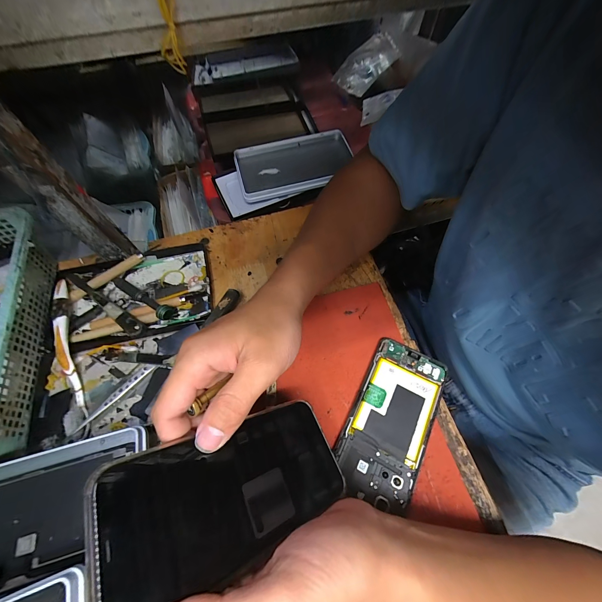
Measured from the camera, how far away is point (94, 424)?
264 millimetres

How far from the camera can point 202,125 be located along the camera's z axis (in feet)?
1.526

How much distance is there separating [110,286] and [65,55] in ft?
0.716

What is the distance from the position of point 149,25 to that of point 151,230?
35.5 centimetres

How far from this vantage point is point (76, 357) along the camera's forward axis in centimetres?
28.8

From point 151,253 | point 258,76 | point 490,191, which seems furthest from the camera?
point 258,76

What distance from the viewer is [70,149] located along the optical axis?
1.660 feet

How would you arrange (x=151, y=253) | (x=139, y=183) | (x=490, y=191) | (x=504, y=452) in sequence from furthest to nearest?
(x=139, y=183), (x=504, y=452), (x=151, y=253), (x=490, y=191)

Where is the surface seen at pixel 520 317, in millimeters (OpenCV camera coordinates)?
(223, 17, 273)

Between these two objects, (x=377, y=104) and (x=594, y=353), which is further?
(x=377, y=104)

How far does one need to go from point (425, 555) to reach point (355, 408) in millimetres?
117

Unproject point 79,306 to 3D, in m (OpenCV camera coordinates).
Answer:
(-0.261, 0.006, 0.316)

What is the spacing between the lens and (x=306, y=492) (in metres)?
0.184

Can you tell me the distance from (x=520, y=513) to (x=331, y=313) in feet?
1.243

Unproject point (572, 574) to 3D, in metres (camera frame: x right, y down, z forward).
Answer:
(0.181, 0.182, 0.179)

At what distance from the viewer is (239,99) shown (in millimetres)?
463

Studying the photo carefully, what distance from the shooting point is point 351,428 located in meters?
0.256

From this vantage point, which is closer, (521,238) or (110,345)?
(521,238)

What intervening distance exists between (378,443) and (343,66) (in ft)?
2.050

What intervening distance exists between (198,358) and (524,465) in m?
0.466

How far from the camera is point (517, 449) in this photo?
1.197ft

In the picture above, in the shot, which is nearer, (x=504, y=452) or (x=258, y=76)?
(x=504, y=452)

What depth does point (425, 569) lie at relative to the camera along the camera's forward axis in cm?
14.6
